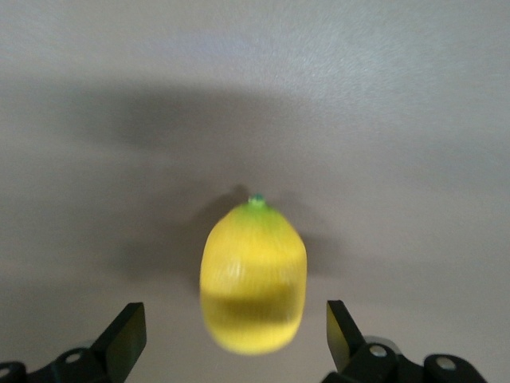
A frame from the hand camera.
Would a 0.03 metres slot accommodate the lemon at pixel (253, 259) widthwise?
nope

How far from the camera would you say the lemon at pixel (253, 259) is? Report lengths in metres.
Estimated at 0.141 metres.

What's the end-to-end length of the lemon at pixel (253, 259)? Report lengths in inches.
That's around 3.2 inches.

